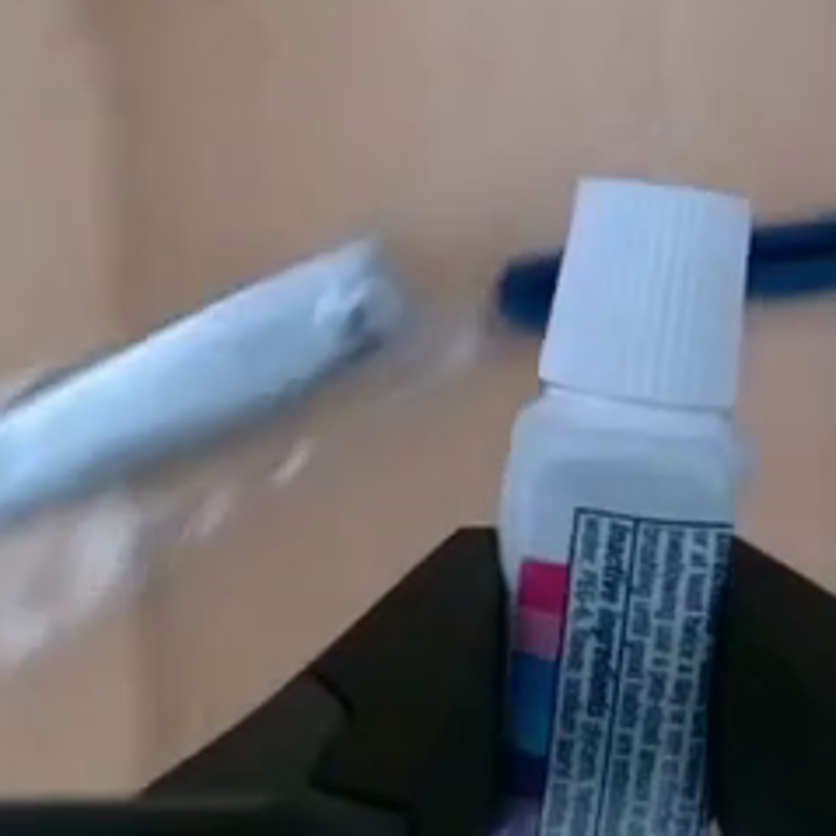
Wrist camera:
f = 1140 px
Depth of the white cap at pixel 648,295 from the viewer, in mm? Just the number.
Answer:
92
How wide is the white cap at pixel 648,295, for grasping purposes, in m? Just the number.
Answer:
0.015
